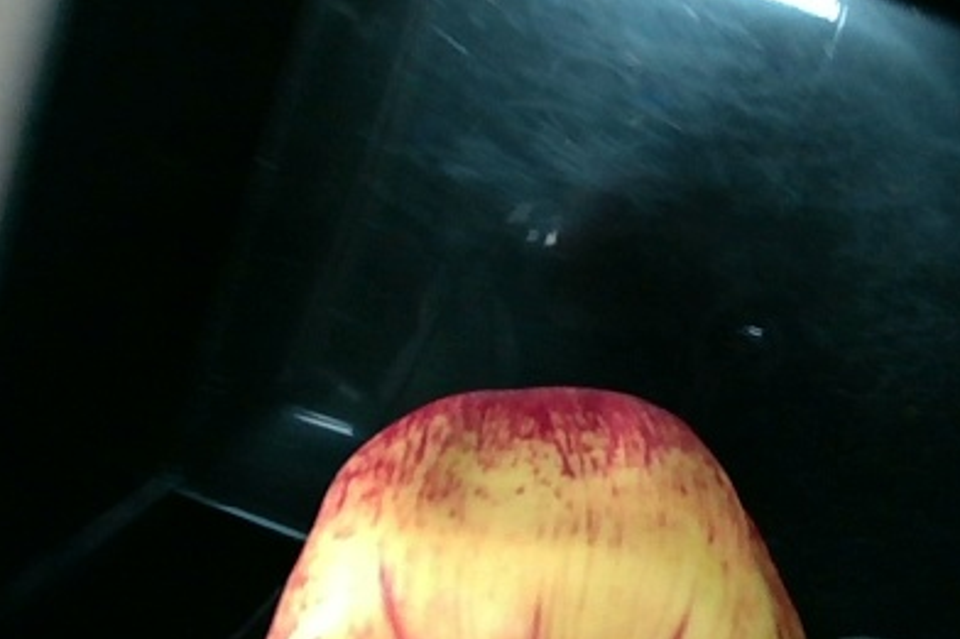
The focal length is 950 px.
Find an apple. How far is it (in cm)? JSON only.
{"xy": [532, 608], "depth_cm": 10.2}
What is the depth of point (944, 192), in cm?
26.2
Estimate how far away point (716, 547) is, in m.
0.114
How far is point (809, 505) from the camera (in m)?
0.280
